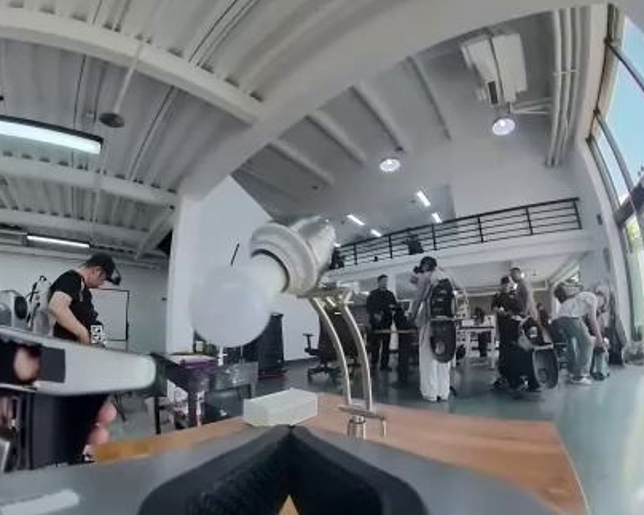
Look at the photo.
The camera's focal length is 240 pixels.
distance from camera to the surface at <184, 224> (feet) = 8.5
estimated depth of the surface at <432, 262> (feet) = 8.3
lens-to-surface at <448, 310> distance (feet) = 7.3
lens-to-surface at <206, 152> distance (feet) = 7.6
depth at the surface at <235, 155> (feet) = 6.9
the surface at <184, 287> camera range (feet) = 7.9
